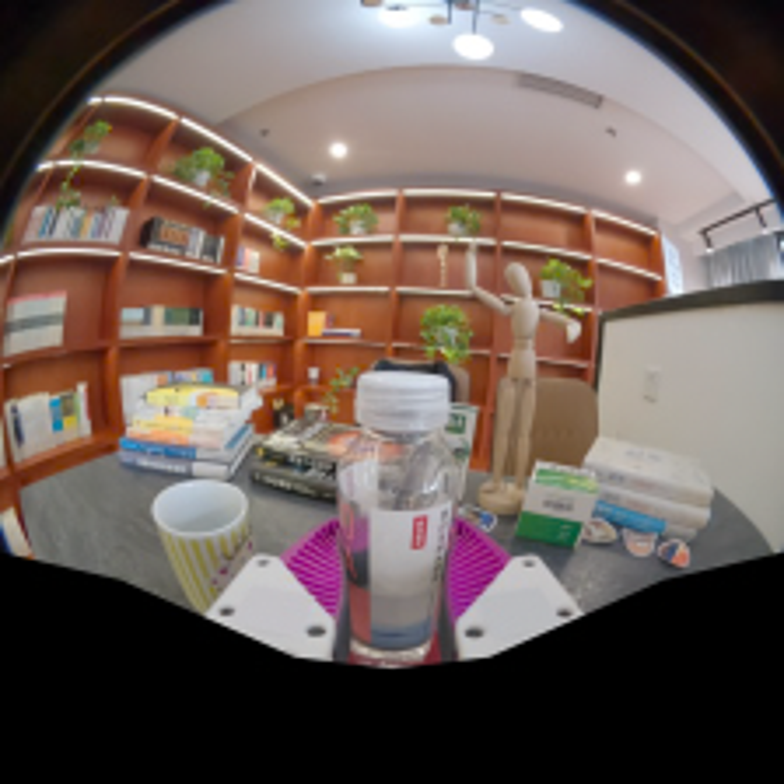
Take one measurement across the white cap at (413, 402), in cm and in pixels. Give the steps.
True size: about 3.1 cm
Edges: (358, 402), (449, 402)
Apparent size = 449 - 358 = 91 px
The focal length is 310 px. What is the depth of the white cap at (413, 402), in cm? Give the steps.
Depth = focal length * true size / apparent size = 310 * 3.1 / 91 = 10.6 cm
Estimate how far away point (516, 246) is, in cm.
202.9
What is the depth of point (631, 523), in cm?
28.2
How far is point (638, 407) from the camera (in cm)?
76.2
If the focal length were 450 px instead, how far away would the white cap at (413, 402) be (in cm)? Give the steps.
Depth = focal length * true size / apparent size = 450 * 3.1 / 91 = 15.3 cm
